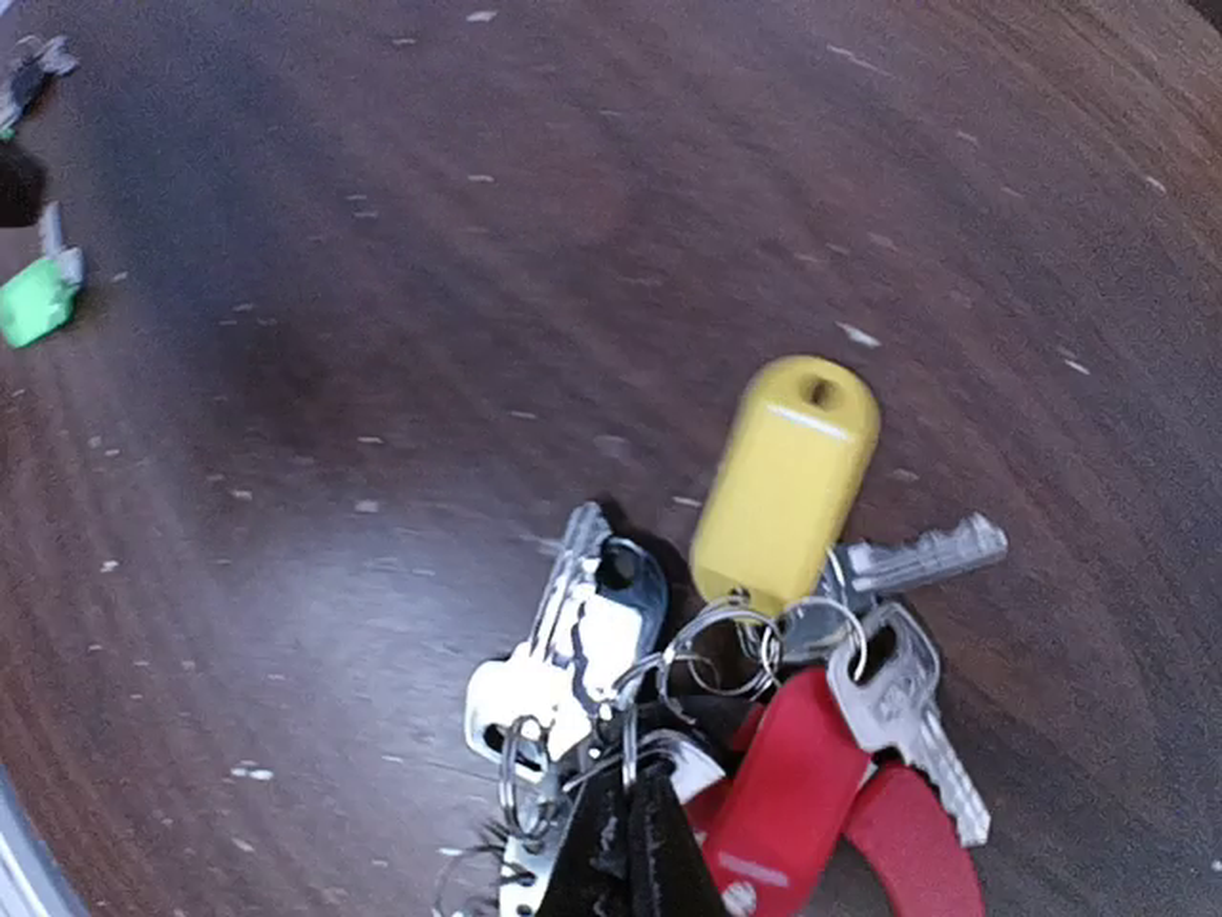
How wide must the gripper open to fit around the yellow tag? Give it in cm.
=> Around 2.2 cm.
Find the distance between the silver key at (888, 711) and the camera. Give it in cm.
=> Around 9.3 cm.
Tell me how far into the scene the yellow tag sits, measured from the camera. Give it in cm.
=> Around 10.0 cm.
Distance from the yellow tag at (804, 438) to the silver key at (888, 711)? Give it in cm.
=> Around 4.7 cm.
